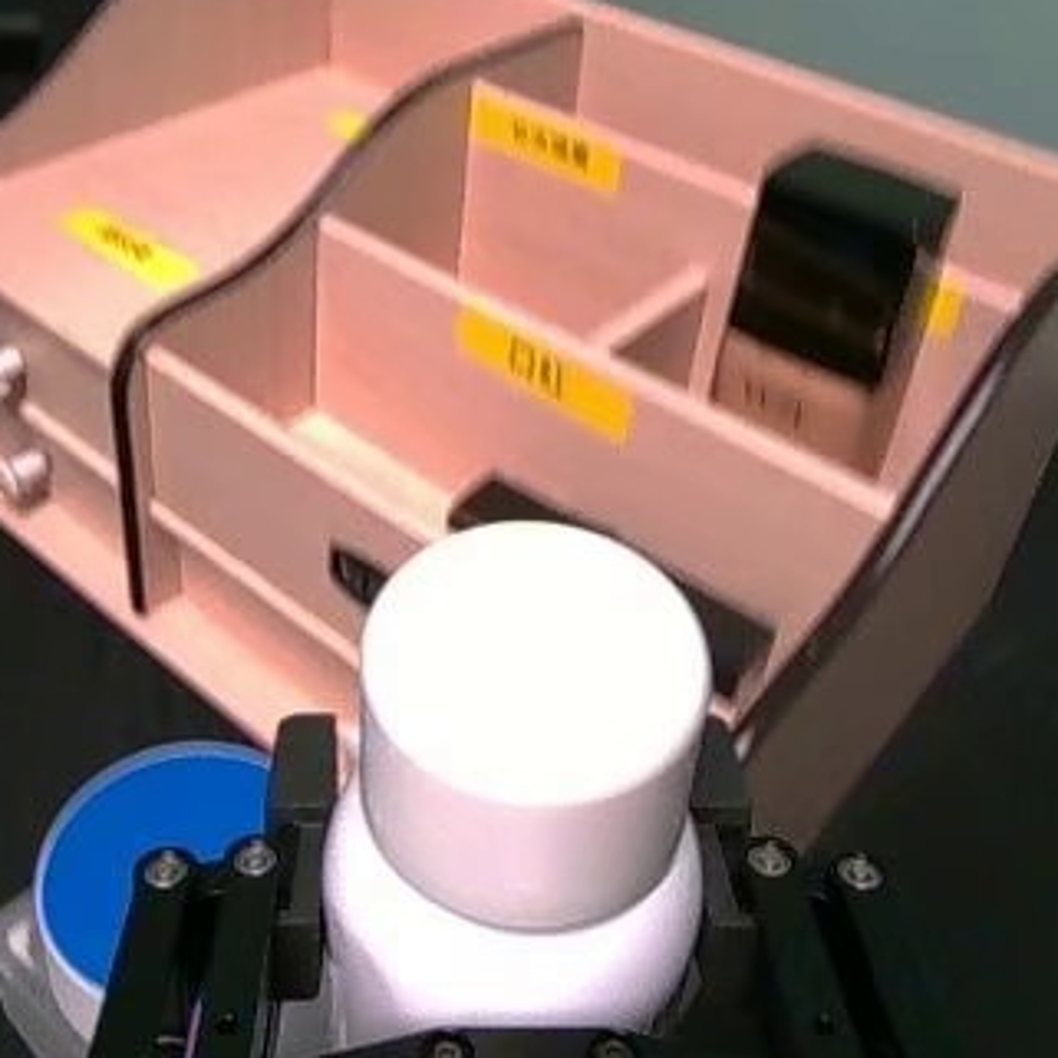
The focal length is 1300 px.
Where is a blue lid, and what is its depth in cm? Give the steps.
Pixel: (192, 795)
Opposite edges: (44, 937), (231, 746)
Size in the image = √((231 − 44)² + (937 − 746)²) = 267 px
Physical size ≈ 4.8 cm
Distance from the camera = focal length × physical size ÷ size in the image = 1300 × 4.8 ÷ 267 = 23.4 cm
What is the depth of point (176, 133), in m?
0.42
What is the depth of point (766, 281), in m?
0.29
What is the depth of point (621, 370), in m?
0.28
